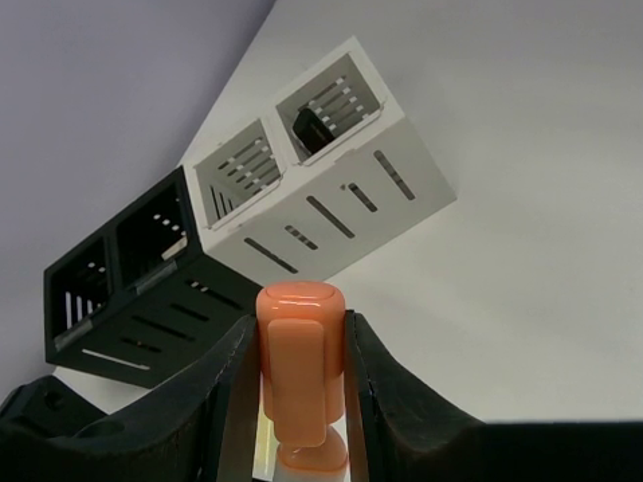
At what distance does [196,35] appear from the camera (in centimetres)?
70.4

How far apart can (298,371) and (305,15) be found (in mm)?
657

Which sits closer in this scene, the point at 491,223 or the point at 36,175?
the point at 491,223

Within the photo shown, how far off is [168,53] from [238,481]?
26.49 inches

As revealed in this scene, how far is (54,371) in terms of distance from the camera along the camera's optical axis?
68.2 cm

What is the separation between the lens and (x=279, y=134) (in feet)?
1.40

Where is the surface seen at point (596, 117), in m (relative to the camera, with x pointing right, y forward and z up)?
(0.228, 0.440, 0.102)

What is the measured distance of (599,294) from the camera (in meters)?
0.38

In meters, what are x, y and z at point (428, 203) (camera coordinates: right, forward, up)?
(0.094, 0.465, 0.032)

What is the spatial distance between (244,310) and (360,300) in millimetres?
109

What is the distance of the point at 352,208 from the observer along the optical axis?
436 millimetres

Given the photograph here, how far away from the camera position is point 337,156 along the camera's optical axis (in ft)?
1.28

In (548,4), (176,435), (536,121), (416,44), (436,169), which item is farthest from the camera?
(416,44)

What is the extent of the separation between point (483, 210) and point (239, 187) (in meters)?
0.22

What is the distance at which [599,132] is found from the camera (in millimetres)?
434

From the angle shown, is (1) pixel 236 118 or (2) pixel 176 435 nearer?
(2) pixel 176 435

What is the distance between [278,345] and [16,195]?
574 millimetres

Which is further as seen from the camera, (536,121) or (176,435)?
(536,121)

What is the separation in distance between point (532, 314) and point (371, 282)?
0.14 m

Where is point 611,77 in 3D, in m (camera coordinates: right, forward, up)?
(0.245, 0.448, 0.138)

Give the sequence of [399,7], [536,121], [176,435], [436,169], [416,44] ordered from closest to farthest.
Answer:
[176,435] < [436,169] < [536,121] < [416,44] < [399,7]

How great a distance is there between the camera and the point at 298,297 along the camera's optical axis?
5.37 inches

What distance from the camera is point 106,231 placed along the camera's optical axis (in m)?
0.49
